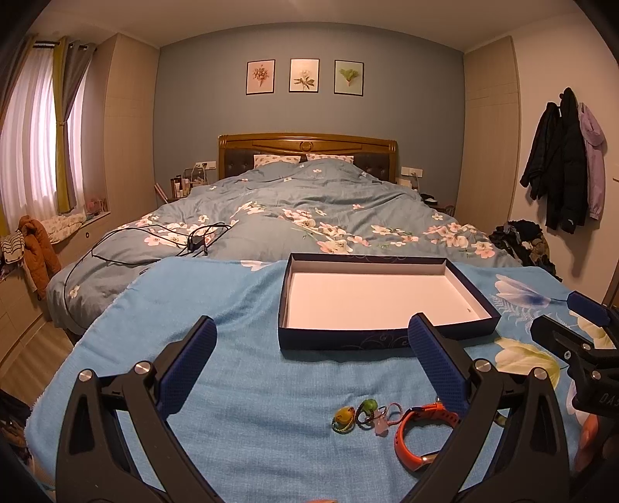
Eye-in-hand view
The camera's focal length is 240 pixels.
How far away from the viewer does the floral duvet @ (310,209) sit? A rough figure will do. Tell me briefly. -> That's 101 centimeters.
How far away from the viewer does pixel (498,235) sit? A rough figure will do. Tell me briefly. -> That's 140 centimeters.
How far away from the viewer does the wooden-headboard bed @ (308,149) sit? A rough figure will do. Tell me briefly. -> That's 217 centimeters.
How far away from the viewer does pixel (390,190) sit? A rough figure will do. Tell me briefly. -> That's 151 centimeters.
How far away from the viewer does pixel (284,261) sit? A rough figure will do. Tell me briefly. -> That's 43 centimeters.
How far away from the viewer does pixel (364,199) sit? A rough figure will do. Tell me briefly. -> That's 133 centimeters.
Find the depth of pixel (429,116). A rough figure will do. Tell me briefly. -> That's 203 centimeters.
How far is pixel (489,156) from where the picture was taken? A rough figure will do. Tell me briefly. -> The depth is 169 centimeters.
